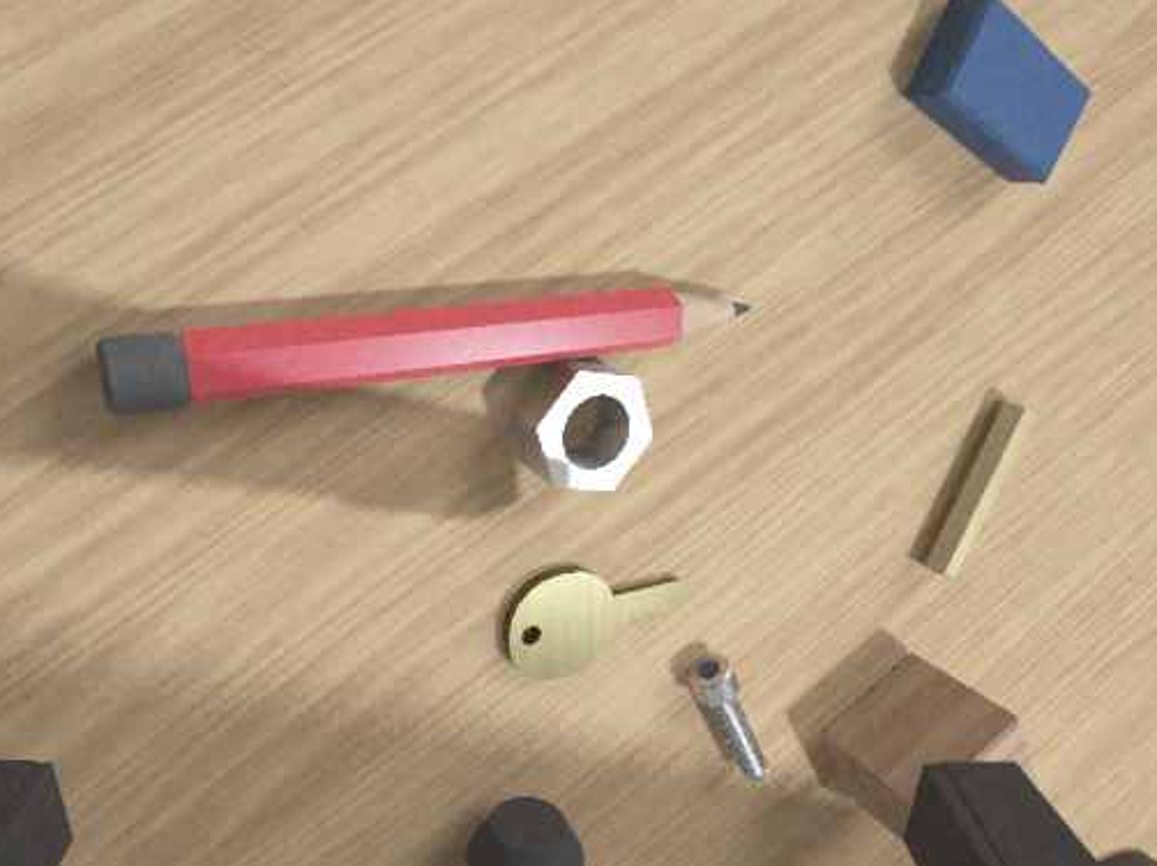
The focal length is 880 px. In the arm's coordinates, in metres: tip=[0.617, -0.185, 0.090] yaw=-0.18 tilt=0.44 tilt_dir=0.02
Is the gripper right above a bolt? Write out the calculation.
Bolt: at (722, 694)
Spot straight below the gripper: (384, 636)
Offset right in the image ≈ 0.066 m
Offset up in the image ≈ -0.024 m
Image right, in the arm's axes = (cos(yaw), sin(yaw)) = (cos(-0.18), sin(-0.18)) = (0.984, -0.179)
Image up, in the arm's axes = (-sin(yaw), cos(yaw)) = (0.179, 0.984)
Move = offset right · image right + offset up · image up = 0.066 · (0.984, -0.179) + (-0.024) · (0.179, 0.984) = (0.061, -0.035) m
New position = tip + move = (0.617, -0.185) + (0.061, -0.035) = (0.678, -0.220) m
Length of the move = √(0.061² + (-0.035)²) = 0.070 m
Lined up (within 0.02 m)? 0.070 ≥ 0.02, so no
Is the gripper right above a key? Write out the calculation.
Key: at (577, 618)
Spot straight below the gripper: (384, 636)
Offset right in the image ≈ 0.036 m
Offset up in the image ≈ -0.003 m
Image right, in the arm's axes = (cos(yaw), sin(yaw)) = (cos(-0.18), sin(-0.18)) = (0.984, -0.179)
Image up, in the arm's axes = (-sin(yaw), cos(yaw)) = (0.179, 0.984)
Move = offset right · image right + offset up · image up = 0.036 · (0.984, -0.179) + (-0.003) · (0.179, 0.984) = (0.035, -0.009) m
New position = tip + move = (0.617, -0.185) + (0.035, -0.009) = (0.652, -0.194) m
Length of the move = √(0.035² + (-0.009)²) = 0.036 m
Lined up (within 0.02 m)? 0.036 ≥ 0.02, so no
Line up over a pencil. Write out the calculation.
Pencil: at (390, 346)
Spot straight below the gripper: (384, 636)
Offset right in the image ≈ 0.001 m
Offset up in the image ≈ 0.052 m
Image right, in the arm's axes = (cos(yaw), sin(yaw)) = (cos(-0.18), sin(-0.18)) = (0.984, -0.179)
Image up, in the arm's axes = (-sin(yaw), cos(yaw)) = (0.179, 0.984)
Move = offset right · image right + offset up · image up = 0.001 · (0.984, -0.179) + 0.052 · (0.179, 0.984) = (0.010, 0.051) m
New position = tip + move = (0.617, -0.185) + (0.010, 0.051) = (0.627, -0.134) m
Length of the move = √(0.010² + 0.051²) = 0.052 m
Lined up already (within 0.02 m)? 0.052 ≥ 0.02, so no
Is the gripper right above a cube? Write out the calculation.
Cube: at (918, 733)
Spot straight below the gripper: (384, 636)
Offset right in the image ≈ 0.117 m
Offset up in the image ≈ -0.044 m
Image right, in the arm's axes = (cos(yaw), sin(yaw)) = (cos(-0.18), sin(-0.18)) = (0.984, -0.179)
Image up, in the arm's axes = (-sin(yaw), cos(yaw)) = (0.179, 0.984)
Move = offset right · image right + offset up · image up = 0.117 · (0.984, -0.179) + (-0.044) · (0.179, 0.984) = (0.107, -0.064) m
New position = tip + move = (0.617, -0.185) + (0.107, -0.064) = (0.724, -0.249) m
Length of the move = √(0.107² + (-0.064)²) = 0.125 m
Lined up (within 0.02 m)? 0.125 ≥ 0.02, so no
